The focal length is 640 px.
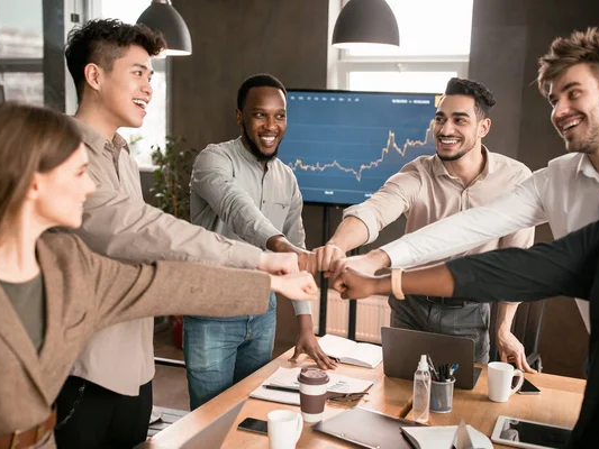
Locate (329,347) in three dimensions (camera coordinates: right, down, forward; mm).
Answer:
(118, 480, 2495)

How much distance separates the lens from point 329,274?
235 centimetres

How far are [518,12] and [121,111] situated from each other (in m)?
3.16

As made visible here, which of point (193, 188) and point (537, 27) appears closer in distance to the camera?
point (193, 188)

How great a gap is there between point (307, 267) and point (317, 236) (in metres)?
2.61

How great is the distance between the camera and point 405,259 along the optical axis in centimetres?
232

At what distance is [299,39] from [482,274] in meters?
3.53

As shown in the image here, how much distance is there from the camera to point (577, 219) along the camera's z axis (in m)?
2.08

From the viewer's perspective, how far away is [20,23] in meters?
4.62

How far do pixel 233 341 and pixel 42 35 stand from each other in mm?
3393

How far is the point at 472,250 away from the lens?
2584 mm

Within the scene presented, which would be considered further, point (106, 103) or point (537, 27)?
point (537, 27)

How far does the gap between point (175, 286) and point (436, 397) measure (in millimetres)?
873

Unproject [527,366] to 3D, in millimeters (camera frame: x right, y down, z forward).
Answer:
(848, 528, 2370)

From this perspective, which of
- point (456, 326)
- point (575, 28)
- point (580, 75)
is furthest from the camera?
point (575, 28)

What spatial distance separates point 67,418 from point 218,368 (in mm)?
815

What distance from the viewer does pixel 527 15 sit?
4184 mm

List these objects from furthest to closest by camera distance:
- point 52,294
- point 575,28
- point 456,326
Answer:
point 575,28 → point 456,326 → point 52,294

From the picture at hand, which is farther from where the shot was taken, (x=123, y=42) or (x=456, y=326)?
(x=456, y=326)

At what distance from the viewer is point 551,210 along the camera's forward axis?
2.20m

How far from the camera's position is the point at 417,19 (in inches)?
188

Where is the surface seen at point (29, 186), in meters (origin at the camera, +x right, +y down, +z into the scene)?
(-0.56, -0.08, 1.33)

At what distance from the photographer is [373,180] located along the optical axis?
443 cm
